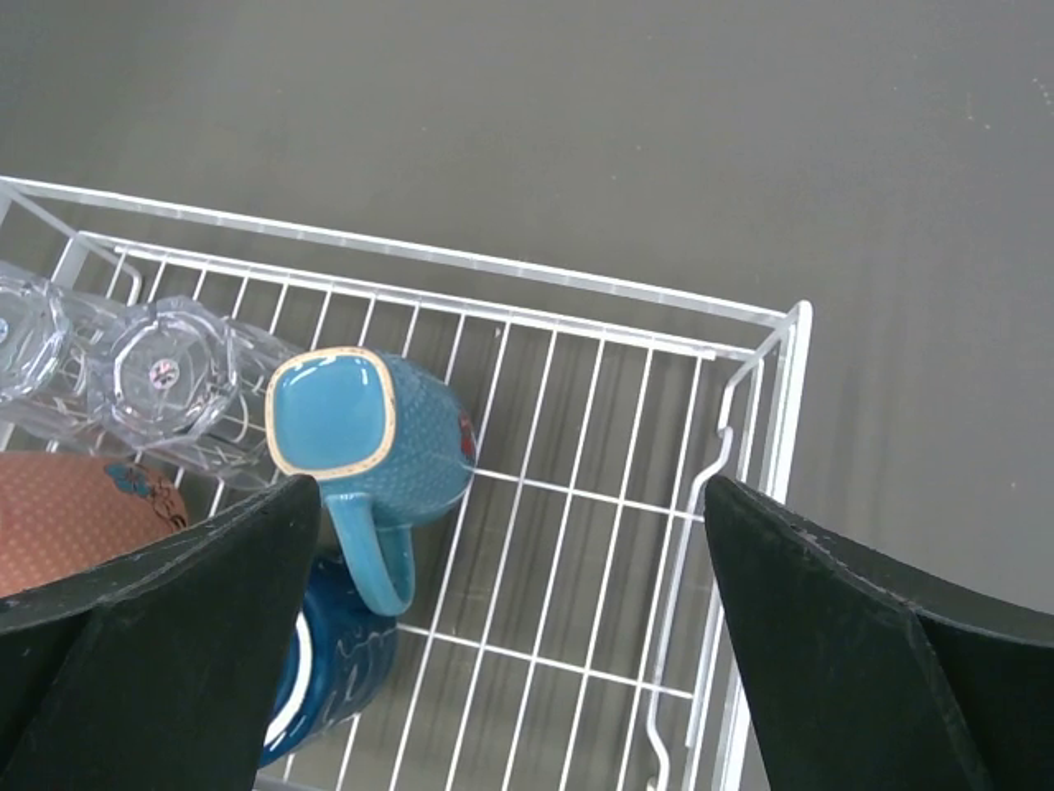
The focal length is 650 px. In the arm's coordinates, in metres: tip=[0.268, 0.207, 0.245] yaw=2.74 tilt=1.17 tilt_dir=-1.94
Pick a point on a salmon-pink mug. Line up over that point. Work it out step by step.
Salmon-pink mug: pixel (74, 511)
Going straight down, the gripper lands at: (547, 552)
Gap right in the image ~ -0.198 m
Gap up in the image ~ 0.009 m
Image right, in the arm's axes = (cos(yaw), sin(yaw)) = (cos(2.74), sin(2.74)) = (-0.920, 0.391)
Image up, in the arm's axes = (-sin(yaw), cos(yaw)) = (-0.391, -0.920)
Move = gap right * image right + gap up * image up = -0.198 * (-0.920, 0.391) + 0.009 * (-0.391, -0.920) = (0.179, -0.086) m
Goal = tip + move = (0.268, 0.207) + (0.179, -0.086) = (0.447, 0.121) m
Length of the move = sqrt(0.179**2 + (-0.086)**2) = 0.199 m
Already lined up (within 0.02 m)? 0.199 >= 0.02, so no
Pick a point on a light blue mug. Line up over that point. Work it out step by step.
Light blue mug: pixel (364, 421)
Going straight down, the gripper lands at: (547, 552)
Gap right in the image ~ -0.062 m
Gap up in the image ~ 0.039 m
Image right, in the arm's axes = (cos(yaw), sin(yaw)) = (cos(2.74), sin(2.74)) = (-0.920, 0.391)
Image up, in the arm's axes = (-sin(yaw), cos(yaw)) = (-0.391, -0.920)
Move = gap right * image right + gap up * image up = -0.062 * (-0.920, 0.391) + 0.039 * (-0.391, -0.920) = (0.042, -0.060) m
Goal = tip + move = (0.268, 0.207) + (0.042, -0.060) = (0.310, 0.147) m
Length of the move = sqrt(0.042**2 + (-0.060)**2) = 0.073 m
Already lined up (within 0.02 m)? 0.073 >= 0.02, so no
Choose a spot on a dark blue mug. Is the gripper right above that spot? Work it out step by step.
Dark blue mug: pixel (341, 651)
Going straight down, the gripper lands at: (547, 552)
Gap right in the image ~ -0.079 m
Gap up in the image ~ -0.045 m
Image right, in the arm's axes = (cos(yaw), sin(yaw)) = (cos(2.74), sin(2.74)) = (-0.920, 0.391)
Image up, in the arm's axes = (-sin(yaw), cos(yaw)) = (-0.391, -0.920)
Move = gap right * image right + gap up * image up = -0.079 * (-0.920, 0.391) + (-0.045) * (-0.391, -0.920) = (0.090, 0.011) m
Goal = tip + move = (0.268, 0.207) + (0.090, 0.011) = (0.358, 0.218) m
Length of the move = sqrt(0.090**2 + 0.011**2) = 0.091 m
Lined up (within 0.02 m)? 0.091 >= 0.02, so no
